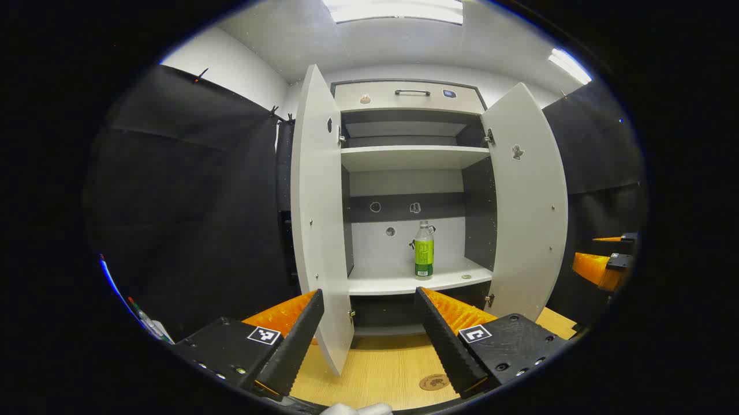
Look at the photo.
The distance from the camera to the open white cabinet located at [403, 155] is 43.2 cm.
The distance of the green label located at [424, 251] from the spot at [448, 263] is about 28.2 cm.
The range from the camera to the green label located at [424, 251] is 45.2 cm.
From the viewpoint of this photo, the spot at [275, 169] is 99.2 cm away.
Relative to the camera, the spot at [464, 227] sits at a depth of 66.6 cm.
The spot at [287, 140] has a depth from the camera of 99.4 cm.
The camera is separated from the spot at [218, 238] by 61.0 cm.
